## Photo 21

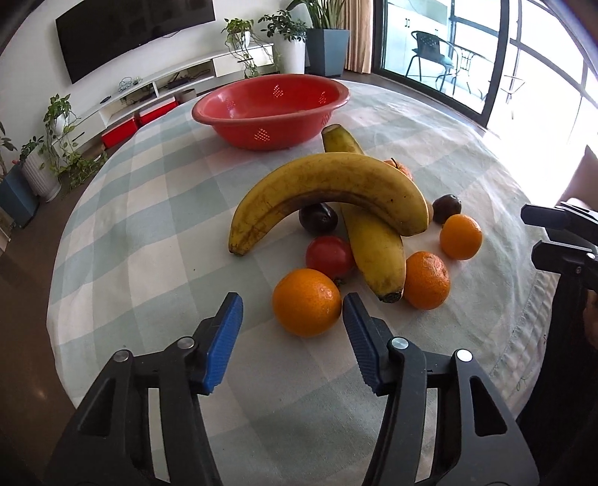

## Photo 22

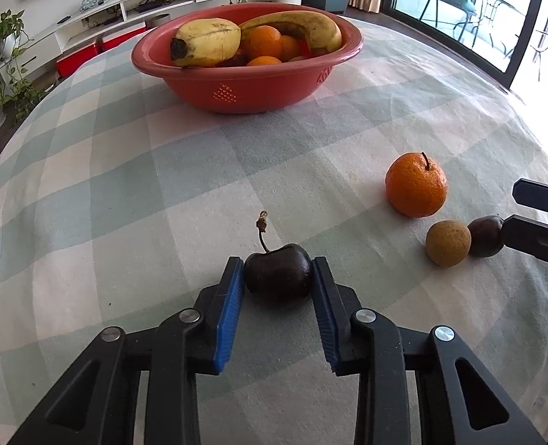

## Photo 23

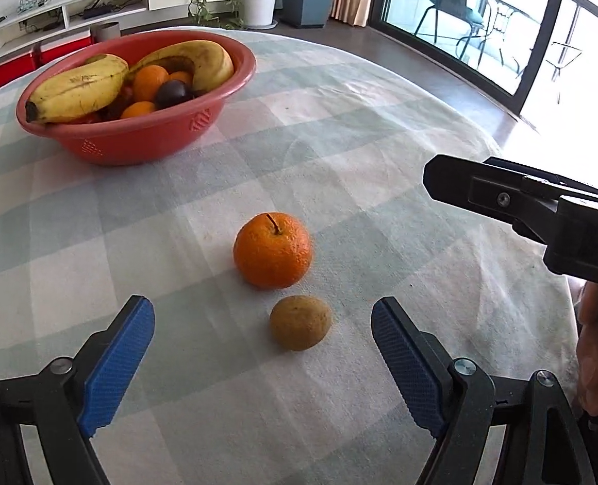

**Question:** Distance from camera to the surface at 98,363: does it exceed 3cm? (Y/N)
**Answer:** Y

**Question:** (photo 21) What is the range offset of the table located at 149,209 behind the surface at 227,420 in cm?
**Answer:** 10.7cm

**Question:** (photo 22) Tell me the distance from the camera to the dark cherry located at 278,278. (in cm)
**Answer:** 10.8cm

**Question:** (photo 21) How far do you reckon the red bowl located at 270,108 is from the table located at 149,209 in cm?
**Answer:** 23.4cm

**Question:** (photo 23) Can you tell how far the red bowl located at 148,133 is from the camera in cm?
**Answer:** 16.6cm

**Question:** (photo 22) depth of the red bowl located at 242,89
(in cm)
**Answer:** 15.2cm

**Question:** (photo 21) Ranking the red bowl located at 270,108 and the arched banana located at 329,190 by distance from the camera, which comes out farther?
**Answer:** the red bowl

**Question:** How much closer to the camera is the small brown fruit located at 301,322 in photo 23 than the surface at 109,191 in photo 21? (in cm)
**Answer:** 10.4cm

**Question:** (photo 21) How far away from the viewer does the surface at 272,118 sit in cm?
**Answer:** 18.9cm

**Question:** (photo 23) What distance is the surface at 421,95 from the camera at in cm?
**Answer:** 33.9cm

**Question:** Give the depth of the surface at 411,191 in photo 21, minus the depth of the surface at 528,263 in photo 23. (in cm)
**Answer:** -7.8cm

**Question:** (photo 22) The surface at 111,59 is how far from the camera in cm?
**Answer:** 27.9cm

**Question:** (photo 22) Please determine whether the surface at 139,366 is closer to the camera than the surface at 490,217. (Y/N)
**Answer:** Y

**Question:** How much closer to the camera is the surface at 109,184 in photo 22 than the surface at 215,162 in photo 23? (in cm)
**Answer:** 5.4cm

